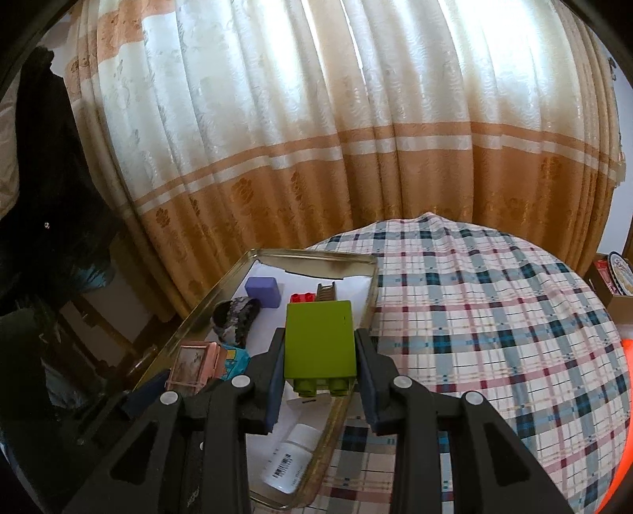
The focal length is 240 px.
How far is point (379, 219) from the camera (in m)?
0.620
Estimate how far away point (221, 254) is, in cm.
82.5
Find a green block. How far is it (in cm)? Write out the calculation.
Location: (319, 329)
Edge pixels: (285, 350), (355, 347)
Apparent span = sqrt((355 - 285)**2 + (350 - 347)**2) = 70 px
Actual span ~ 3.1 cm
Depth = focal length * actual span / apparent span = 240 * 3.1 / 70 = 10.6 cm
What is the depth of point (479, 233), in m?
0.355
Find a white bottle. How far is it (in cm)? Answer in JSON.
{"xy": [284, 470], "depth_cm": 12.2}
